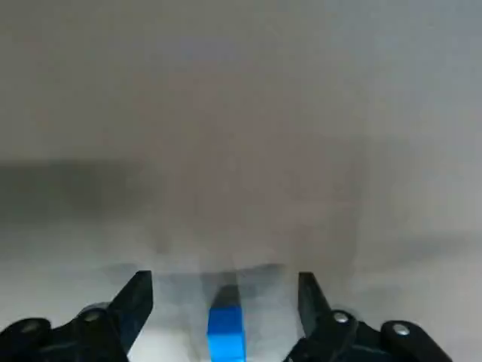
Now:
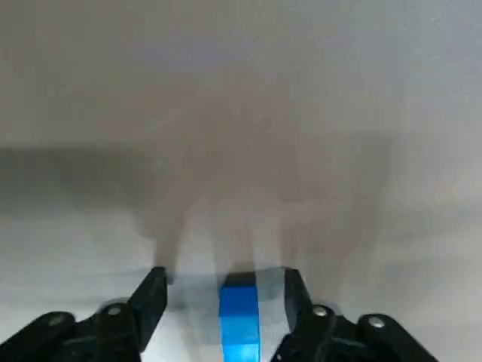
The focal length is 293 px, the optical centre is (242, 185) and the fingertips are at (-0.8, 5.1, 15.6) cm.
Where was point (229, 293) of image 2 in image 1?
[216, 314]
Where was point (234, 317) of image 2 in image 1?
[221, 335]
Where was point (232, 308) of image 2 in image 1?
[219, 327]
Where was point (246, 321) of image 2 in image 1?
[232, 339]
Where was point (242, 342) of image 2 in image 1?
[229, 357]
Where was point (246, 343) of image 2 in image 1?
[232, 358]
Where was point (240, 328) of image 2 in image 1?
[227, 346]
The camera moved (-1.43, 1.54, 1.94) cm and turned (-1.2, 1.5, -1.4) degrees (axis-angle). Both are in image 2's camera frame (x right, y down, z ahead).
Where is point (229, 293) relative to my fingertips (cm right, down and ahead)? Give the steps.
Match in image 1: (216, 314)
Lens distortion: small
Without the rotation = (216, 314) rotated by (1.2, -1.5, 1.4) degrees = (205, 306)
Disparity in x = 205 − 229 = -24 px
Pixels from centre = 205 − 242 = -37 px
Depth = (focal length × move right − pixels from centre × move ahead) / disparity = (293 × (-1.43) − (-37) × 1.94) / (-24) = (-418.99 − (-71.78)) / (-24) = -347.21 / (-24) = 14.5 cm
Right of the camera = (x − centre x) × depth / focal length = (229 − 242) × 14.5 / 293 = -0.6 cm
Down from the camera = (y − centre y) × depth / focal length = (293 − 185) × 14.5 / 293 = 5.3 cm
From the fingertips = (right, down, depth) − fingertips = (-0.6, 5.3, 14.5) − (-0.8, 5.1, 15.6) = (0.2, 0.2, -1.1) cm
Between the fingers? yes
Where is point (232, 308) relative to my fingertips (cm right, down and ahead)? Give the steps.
Match in image 1: (219, 327)
Lens distortion: small
Without the rotation = (219, 327) rotated by (1.2, -1.5, 1.4) degrees = (208, 319)
Disparity in x = 208 − 232 = -24 px
Pixels from centre = 208 − 242 = -34 px
Depth = (focal length × move right − pixels from centre × move ahead) / disparity = (293 × (-1.43) − (-34) × 1.94) / (-24) = (-418.99 − (-65.96)) / (-24) = -353.03 / (-24) = 14.7 cm
Right of the camera = (x − centre x) × depth / focal length = (232 − 242) × 14.7 / 293 = -0.5 cm
Down from the camera = (y − centre y) × depth / focal length = (308 − 185) × 14.7 / 293 = 6.2 cm
From the fingertips = (right, down, depth) − fingertips = (-0.5, 6.2, 14.7) − (-0.8, 5.1, 15.6) = (0.3, 1.1, -0.9) cm
Between the fingers? maybe
